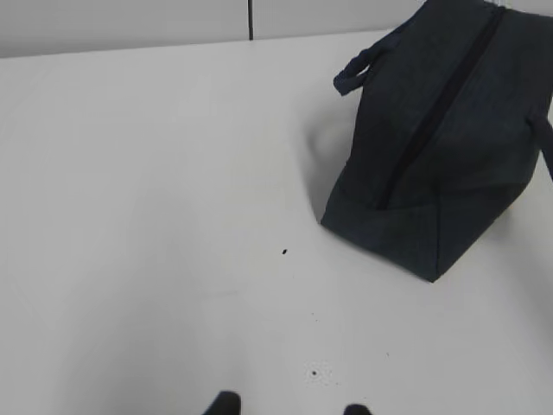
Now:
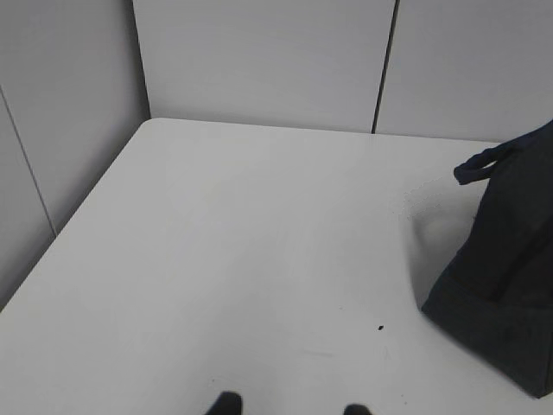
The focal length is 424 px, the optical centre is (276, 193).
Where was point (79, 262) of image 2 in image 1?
out of view
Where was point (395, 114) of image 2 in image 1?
[271, 14]
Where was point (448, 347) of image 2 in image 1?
[349, 254]
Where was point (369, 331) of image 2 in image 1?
[273, 258]
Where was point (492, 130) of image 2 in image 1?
[370, 18]
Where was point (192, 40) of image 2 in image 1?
out of view
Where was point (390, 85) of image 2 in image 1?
out of view
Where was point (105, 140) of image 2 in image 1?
out of view
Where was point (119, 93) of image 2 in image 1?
out of view
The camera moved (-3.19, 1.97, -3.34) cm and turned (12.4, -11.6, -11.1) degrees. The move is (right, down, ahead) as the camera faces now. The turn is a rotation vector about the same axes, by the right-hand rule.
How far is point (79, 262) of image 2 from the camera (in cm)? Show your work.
Match in image 1: out of view, so can't triangulate
Depth ≈ 46.5 cm
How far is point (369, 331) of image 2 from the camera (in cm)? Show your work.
Match in image 1: (273, 258)
Lens distortion: small
With the camera's turn undone = (273, 258) rotated by (-12.4, 11.6, 11.1) degrees = (339, 365)
Parallax in y = 365 - 331 = 34 px
Pixels from centre = 365 - 193 = 172 px
Depth = (focal length · move down - pixels from centre · move ahead) / parallax = (424 · 1.97 - 172 · (-3.34)) / 34 = (835.28 - (-574.48)) / 34 = 1409.76 / 34 = 41.5 cm
